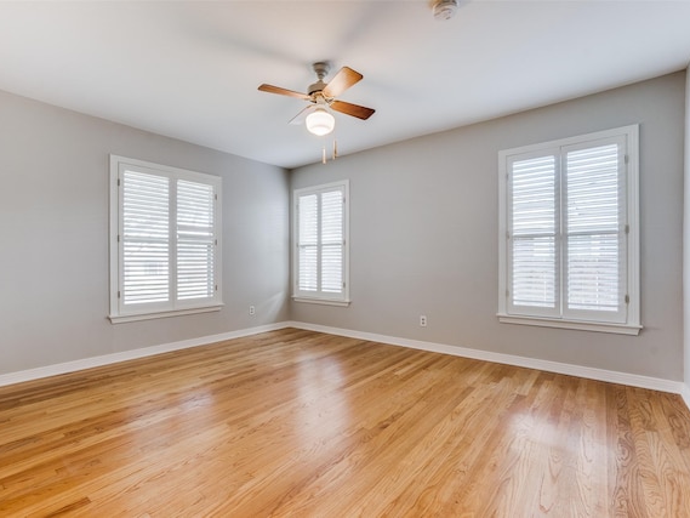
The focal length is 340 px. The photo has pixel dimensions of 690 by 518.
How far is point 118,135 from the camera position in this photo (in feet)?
12.7

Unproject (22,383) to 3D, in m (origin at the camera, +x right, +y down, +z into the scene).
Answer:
(-3.03, 1.17, 3.13)

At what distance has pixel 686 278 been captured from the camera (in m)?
2.90

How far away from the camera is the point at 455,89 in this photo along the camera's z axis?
3.25 m

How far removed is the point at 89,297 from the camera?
3.65 meters

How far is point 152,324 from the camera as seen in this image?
4.17m

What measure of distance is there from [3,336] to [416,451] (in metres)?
3.78

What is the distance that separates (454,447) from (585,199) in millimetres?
2694

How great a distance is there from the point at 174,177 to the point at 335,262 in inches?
100

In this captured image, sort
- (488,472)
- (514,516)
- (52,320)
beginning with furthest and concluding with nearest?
(52,320) → (488,472) → (514,516)

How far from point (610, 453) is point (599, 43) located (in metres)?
2.80

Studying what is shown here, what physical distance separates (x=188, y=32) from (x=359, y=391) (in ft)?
10.1

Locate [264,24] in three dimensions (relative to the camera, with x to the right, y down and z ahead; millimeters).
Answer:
(-544, -1582, 2306)

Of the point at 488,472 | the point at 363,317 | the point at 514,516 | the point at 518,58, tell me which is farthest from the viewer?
the point at 363,317

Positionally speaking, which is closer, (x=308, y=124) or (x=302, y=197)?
(x=308, y=124)

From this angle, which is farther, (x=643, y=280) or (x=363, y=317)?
(x=363, y=317)

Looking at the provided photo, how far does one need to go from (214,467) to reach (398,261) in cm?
340

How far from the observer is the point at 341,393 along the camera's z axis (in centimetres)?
298

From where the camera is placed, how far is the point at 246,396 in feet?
9.55

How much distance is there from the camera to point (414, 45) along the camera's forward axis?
2.57 metres

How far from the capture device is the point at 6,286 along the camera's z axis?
312cm

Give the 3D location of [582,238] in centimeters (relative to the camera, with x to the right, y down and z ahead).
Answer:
(230, -20, 340)

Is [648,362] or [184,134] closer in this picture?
[648,362]
